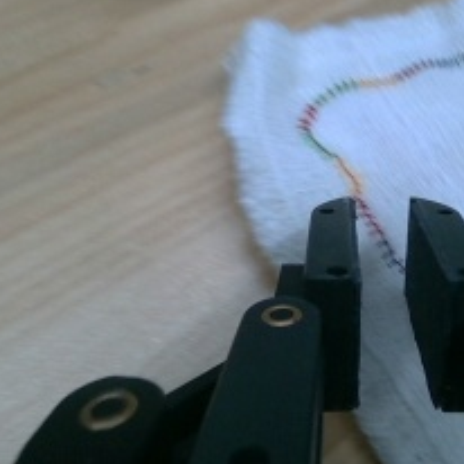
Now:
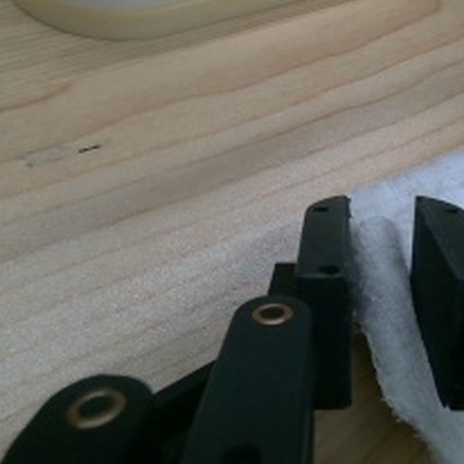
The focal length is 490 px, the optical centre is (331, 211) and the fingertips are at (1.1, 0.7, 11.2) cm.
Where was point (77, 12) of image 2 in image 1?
out of view
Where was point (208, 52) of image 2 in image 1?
out of view
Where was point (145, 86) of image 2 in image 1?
[173, 23]
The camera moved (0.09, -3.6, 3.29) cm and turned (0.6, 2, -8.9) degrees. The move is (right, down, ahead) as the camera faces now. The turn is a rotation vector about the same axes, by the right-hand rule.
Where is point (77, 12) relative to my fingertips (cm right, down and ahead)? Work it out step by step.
Match in image 1: out of view, so can't triangulate
Depth ≈ 12.7 cm
Right of the camera = (x − centre x) × depth / focal length = (77 − 331) × 12.7 / 490 = -6.6 cm
Down from the camera = (y − centre y) × depth / focal length = (12 − 211) × 12.7 / 490 = -5.2 cm
Offset = (right, down, depth) − fingertips = (-6.6, -5.2, 12.7) − (1.1, 0.7, 11.2) = (-7.7, -5.9, 1.5) cm
Between the fingers? no
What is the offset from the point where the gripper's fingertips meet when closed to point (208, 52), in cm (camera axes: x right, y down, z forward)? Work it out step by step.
Match in image 1: out of view, so can't triangulate
Depth ≈ 14.0 cm
Right of the camera = (x − centre x) × depth / focal length = (208 − 331) × 14.0 / 490 = -3.5 cm
Down from the camera = (y − centre y) × depth / focal length = (52 − 211) × 14.0 / 490 = -4.5 cm
Offset = (right, down, depth) − fingertips = (-3.5, -4.5, 14.0) − (1.1, 0.7, 11.2) = (-4.6, -5.2, 2.8) cm
Between the fingers? no
